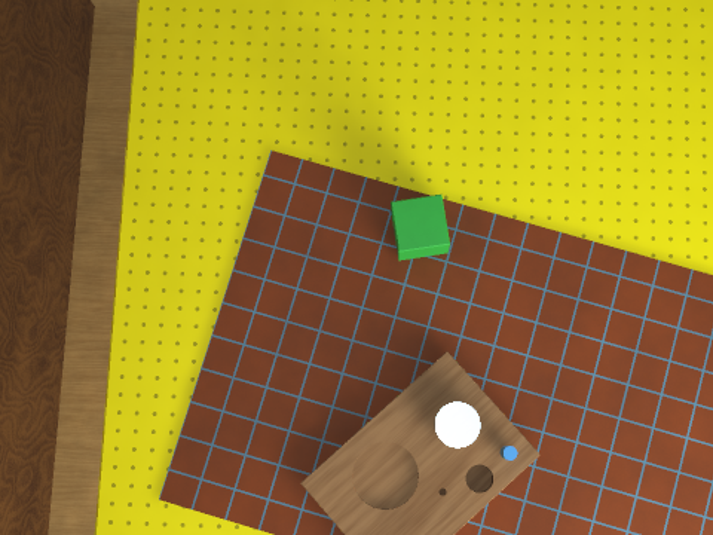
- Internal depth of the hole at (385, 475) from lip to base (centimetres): 0.4
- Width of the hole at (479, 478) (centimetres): 2.1
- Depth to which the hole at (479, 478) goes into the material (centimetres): 1.3
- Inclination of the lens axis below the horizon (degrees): 80
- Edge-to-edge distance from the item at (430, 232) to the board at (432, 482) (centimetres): 7.7
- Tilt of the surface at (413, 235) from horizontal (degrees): 0
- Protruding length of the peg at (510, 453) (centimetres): 2.4
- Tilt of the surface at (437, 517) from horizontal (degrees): 0
